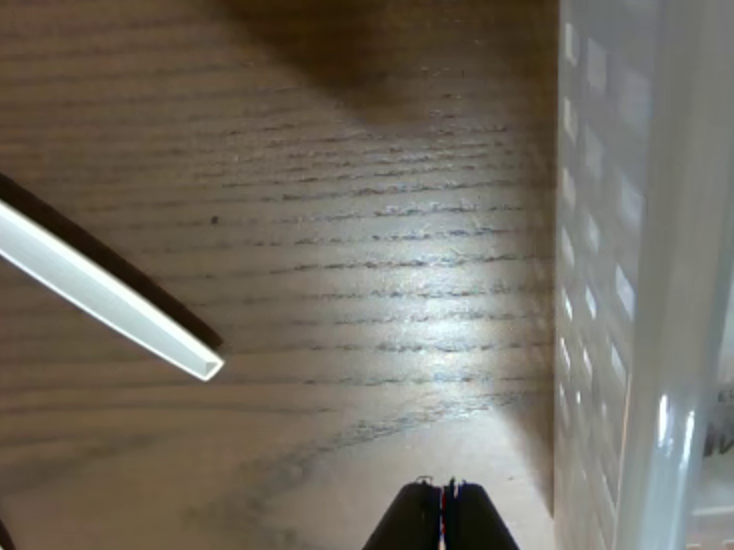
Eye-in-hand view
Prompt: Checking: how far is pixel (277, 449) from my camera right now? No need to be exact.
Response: 0.18 m

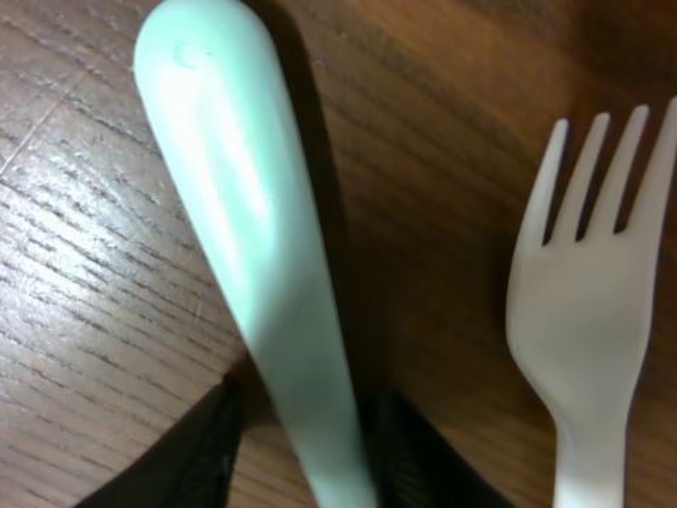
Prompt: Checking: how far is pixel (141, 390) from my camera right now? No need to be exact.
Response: 0.09 m

